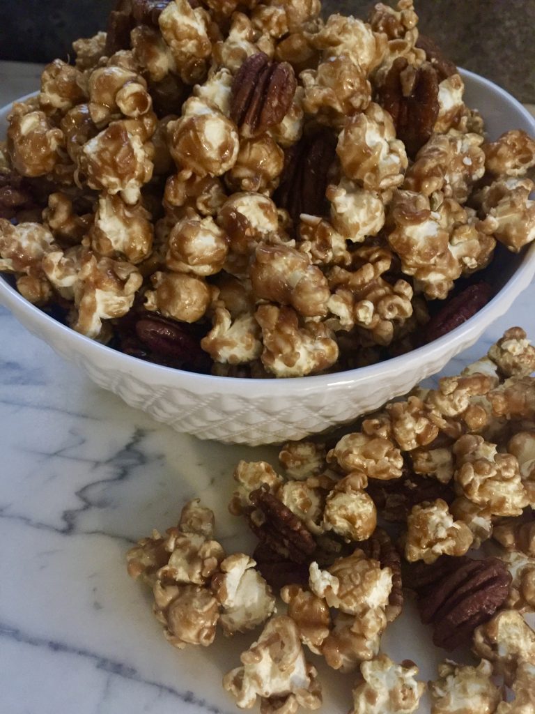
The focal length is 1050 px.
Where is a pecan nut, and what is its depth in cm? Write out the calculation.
Location: (459, 596)
Edges: (422, 621), (504, 565)
Size in the image = sqrt((504 - 422)^2 + (621 - 565)^2) = 99 px
Physical size: about 2.9 cm
Distance from the camera = focal length * physical size / size in the image = 1050 * 2.9 / 99 = 30.8 cm
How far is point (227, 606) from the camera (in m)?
0.307
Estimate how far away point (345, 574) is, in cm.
30.3
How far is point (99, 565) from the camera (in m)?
0.329
